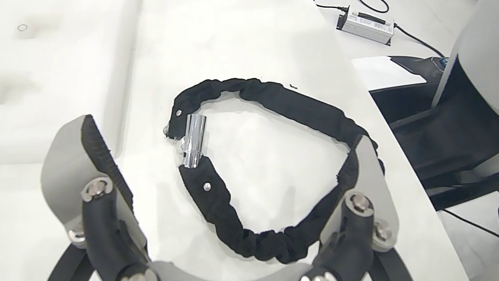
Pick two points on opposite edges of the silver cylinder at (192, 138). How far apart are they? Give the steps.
Physical span ~ 4.7 cm
Opposite edges: (190, 167), (195, 114)
Span in the image = sqrt((195 - 190)**2 + (167 - 114)**2) = 53 px
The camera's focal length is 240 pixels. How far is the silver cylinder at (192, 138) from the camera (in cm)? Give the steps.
Depth = focal length * physical span / span in the image = 240 * 4.7 / 53 = 21.3 cm
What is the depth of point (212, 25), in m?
0.354
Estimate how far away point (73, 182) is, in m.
0.085
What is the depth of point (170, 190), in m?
0.226
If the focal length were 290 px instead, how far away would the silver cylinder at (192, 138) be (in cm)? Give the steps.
Depth = focal length * physical span / span in the image = 290 * 4.7 / 53 = 25.7 cm
